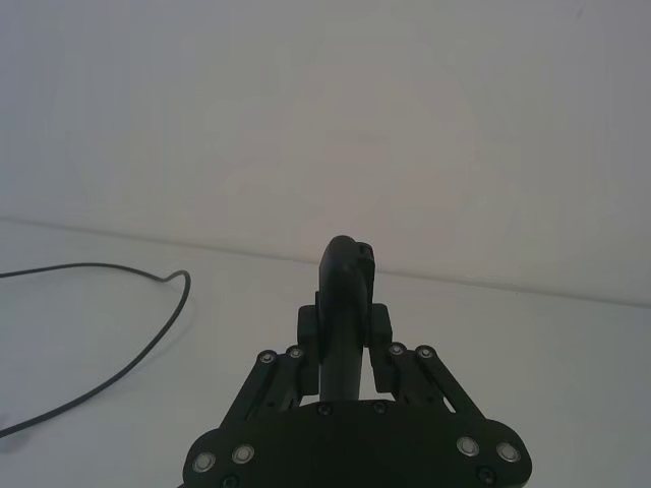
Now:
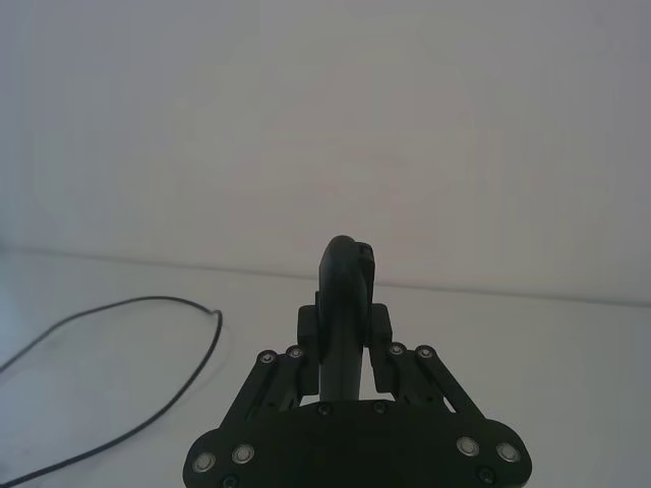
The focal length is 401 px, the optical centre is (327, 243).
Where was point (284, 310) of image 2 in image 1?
[251, 283]
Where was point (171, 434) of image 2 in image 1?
[126, 401]
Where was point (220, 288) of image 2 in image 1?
[180, 259]
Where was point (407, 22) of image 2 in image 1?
out of view
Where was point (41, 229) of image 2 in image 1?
out of view
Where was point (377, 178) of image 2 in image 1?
[358, 153]
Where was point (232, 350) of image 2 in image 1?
[195, 319]
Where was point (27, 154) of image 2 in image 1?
out of view
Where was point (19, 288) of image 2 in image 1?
out of view
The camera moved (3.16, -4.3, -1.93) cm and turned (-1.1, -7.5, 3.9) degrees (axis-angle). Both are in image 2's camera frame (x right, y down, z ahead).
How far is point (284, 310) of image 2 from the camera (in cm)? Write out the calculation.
In image 1: (251, 283)
Lens distortion: small
Without the rotation = (251, 283) rotated by (1.1, 7.5, -3.9) degrees = (307, 278)
Parallax in y = 278 − 310 = -32 px
Pixels from centre = 278 − 243 = 35 px
Depth = (focal length × move down − pixels from centre × move ahead) / parallax = (401 × (-4.3) − 35 × (-1.93)) / (-32) = (-1724.3 − (-67.55)) / (-32) = -1656.75 / (-32) = 51.8 cm
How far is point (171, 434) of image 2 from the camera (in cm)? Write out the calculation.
In image 1: (126, 401)
Lens distortion: small
Without the rotation = (126, 401) rotated by (1.1, 7.5, -3.9) degrees = (199, 395)
Parallax in y = 395 − 434 = -39 px
Pixels from centre = 395 − 243 = 152 px
Depth = (focal length × move down − pixels from centre × move ahead) / parallax = (401 × (-4.3) − 152 × (-1.93)) / (-39) = (-1724.3 − (-293.36)) / (-39) = -1430.94 / (-39) = 36.7 cm
